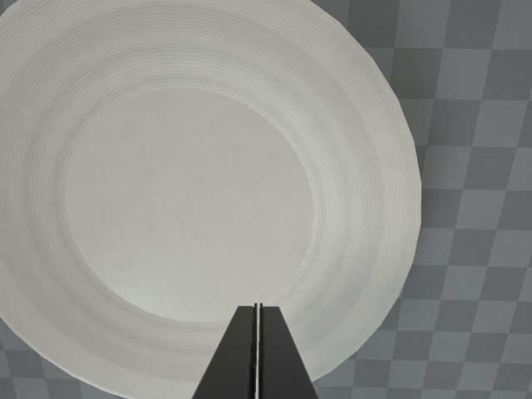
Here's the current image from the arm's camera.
How far do I need to slide sideways to line up with the plate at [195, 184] (inches)? Answer in JSON. Use signs: + is right.
Answer: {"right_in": -1.5}
How much left-right adjustment before the fingers are lined up with the surface at [513, 66] (inches)? Answer in JSON. Count right as positive.
Answer: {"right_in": 5.2}
Q: fingertip offset to the surface at [495, 140] in gripper frame (inches)? Answer in JSON. Use signs: + is right and up and forward.
Answer: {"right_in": 5.2, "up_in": 1.8, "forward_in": 3.8}
How big is the gap between the gripper tips and the surface at [464, 238] (inches)? Answer in JSON.
Answer: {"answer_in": 6.3}
What's the approach-axis offset to the plate from the fingertips (inches)? Answer in JSON.
Answer: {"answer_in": 3.8}
